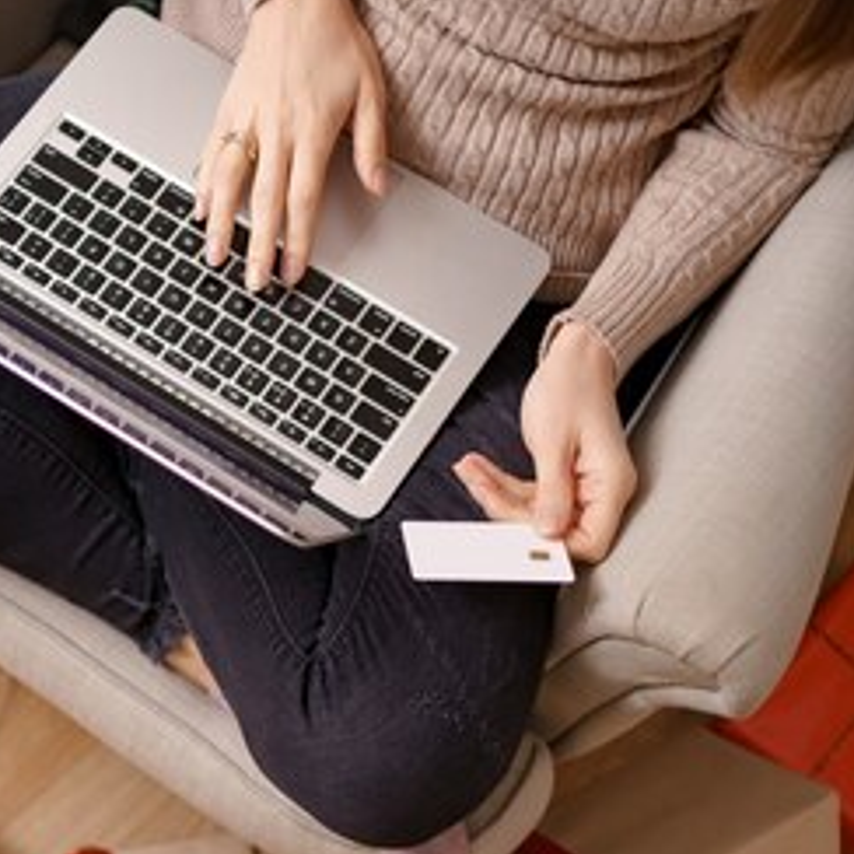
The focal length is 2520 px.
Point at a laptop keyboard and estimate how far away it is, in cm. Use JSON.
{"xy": [204, 309], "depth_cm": 147.6}
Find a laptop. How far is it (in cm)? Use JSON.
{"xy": [187, 323], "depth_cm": 147.2}
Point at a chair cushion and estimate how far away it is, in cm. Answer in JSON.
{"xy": [89, 666], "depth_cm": 160.8}
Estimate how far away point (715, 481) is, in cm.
140.7
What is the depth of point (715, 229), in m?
1.47
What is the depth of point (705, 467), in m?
1.41
